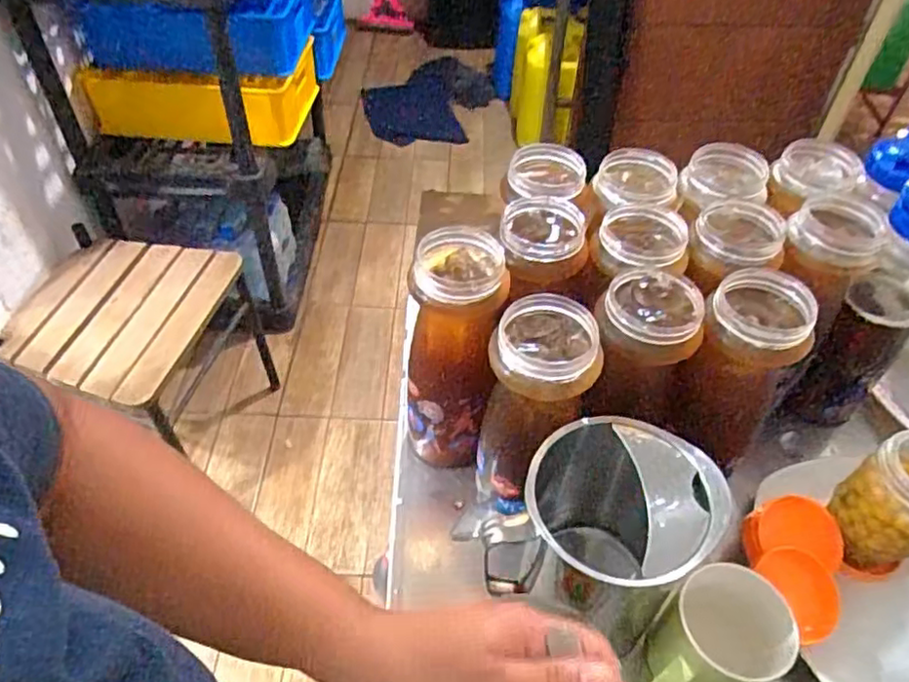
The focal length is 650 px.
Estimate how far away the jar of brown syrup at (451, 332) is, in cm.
58.8
